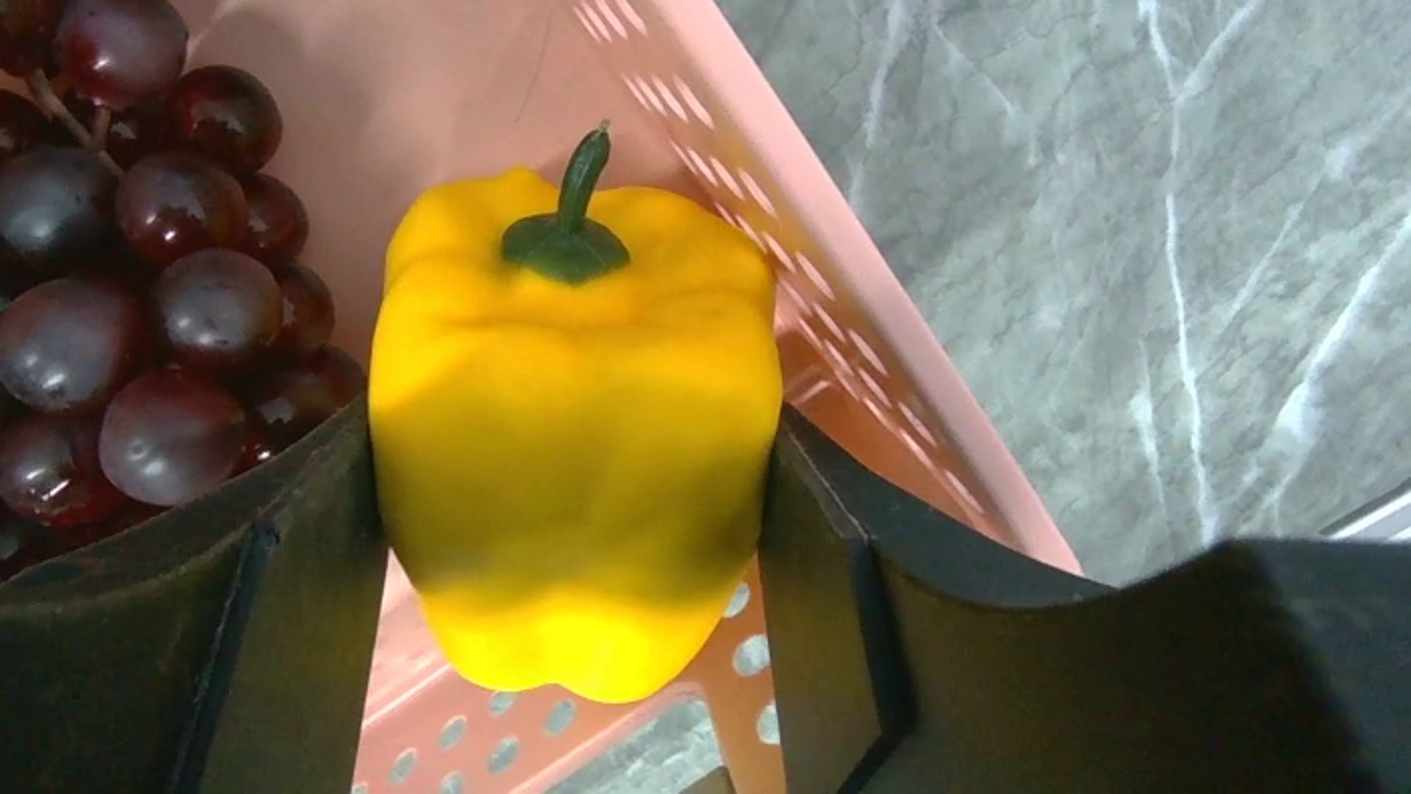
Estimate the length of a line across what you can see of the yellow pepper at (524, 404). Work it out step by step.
Physical size ~ 5.6 cm
Opposite edges: (367, 386), (773, 433)
Size in pixels = sqrt((773 - 367)**2 + (433 - 386)**2) = 409 px
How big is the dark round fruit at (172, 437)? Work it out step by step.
Physical size ~ 2.0 cm
Opposite edges: (150, 504), (193, 374)
Size in pixels = sqrt((193 - 150)**2 + (504 - 374)**2) = 137 px
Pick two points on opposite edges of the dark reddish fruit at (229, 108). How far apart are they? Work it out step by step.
Physical size ~ 1.7 cm
Opposite edges: (206, 155), (247, 72)
Size in pixels = sqrt((247 - 206)**2 + (155 - 72)**2) = 93 px
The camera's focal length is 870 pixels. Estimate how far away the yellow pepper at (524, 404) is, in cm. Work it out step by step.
Distance from the camera = focal length * physical size / size in pixels = 870 * 5.6 / 409 = 11.9 cm
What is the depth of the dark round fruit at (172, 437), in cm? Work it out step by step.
Distance from the camera = focal length * physical size / size in pixels = 870 * 2.0 / 137 = 12.7 cm
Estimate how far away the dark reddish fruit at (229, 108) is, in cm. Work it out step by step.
Distance from the camera = focal length * physical size / size in pixels = 870 * 1.7 / 93 = 15.9 cm
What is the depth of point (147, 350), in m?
0.13
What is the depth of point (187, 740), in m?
0.07
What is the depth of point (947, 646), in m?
0.06
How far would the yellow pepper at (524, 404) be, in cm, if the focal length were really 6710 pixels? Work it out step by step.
Distance from the camera = focal length * physical size / size in pixels = 6710 * 5.6 / 409 = 91.9 cm
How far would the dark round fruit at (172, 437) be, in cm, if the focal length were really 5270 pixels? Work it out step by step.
Distance from the camera = focal length * physical size / size in pixels = 5270 * 2.0 / 137 = 76.9 cm
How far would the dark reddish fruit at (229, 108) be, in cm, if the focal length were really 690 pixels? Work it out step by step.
Distance from the camera = focal length * physical size / size in pixels = 690 * 1.7 / 93 = 12.6 cm
